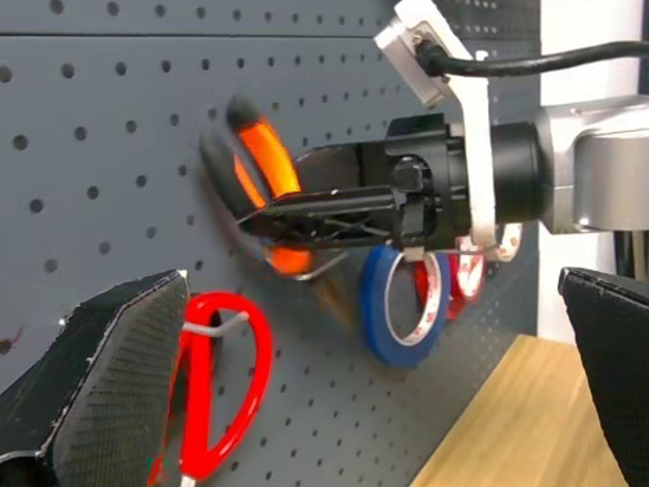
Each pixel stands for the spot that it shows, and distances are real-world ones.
[request] Tell me the distance between the spot at pixel <133, 261> and the spot at pixel <113, 150>. Tell me briefly.
[reply] Best guess: 0.051 m.
[request] Distance of the spot at pixel <376, 486> from the lens? Tell me briefly.
[reply] 0.439 m.
[request] For this image, determine the depth of the spot at pixel <395, 33>. Answer in a sentence.
[reply] I'd say 0.237 m.
